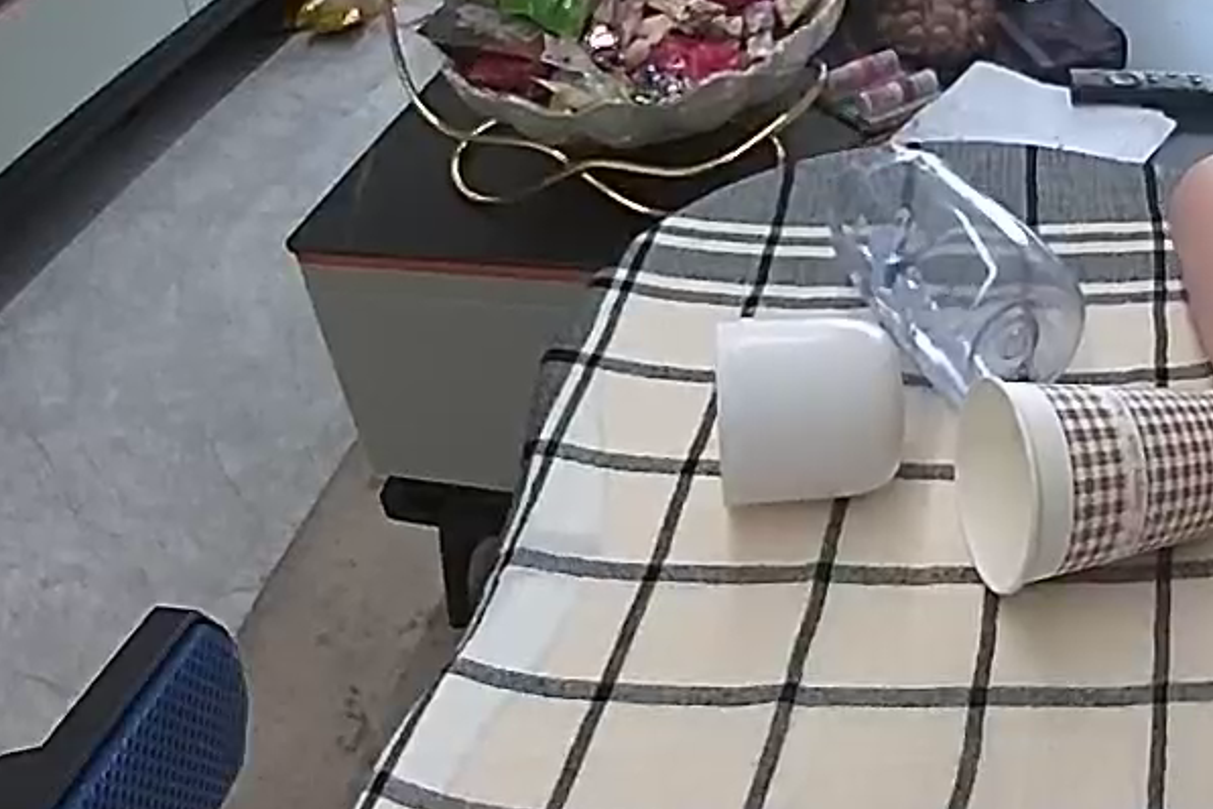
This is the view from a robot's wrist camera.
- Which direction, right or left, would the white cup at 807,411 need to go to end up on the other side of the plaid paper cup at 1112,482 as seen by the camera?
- Right
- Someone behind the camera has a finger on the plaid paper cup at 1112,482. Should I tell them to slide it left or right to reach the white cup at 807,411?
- Left
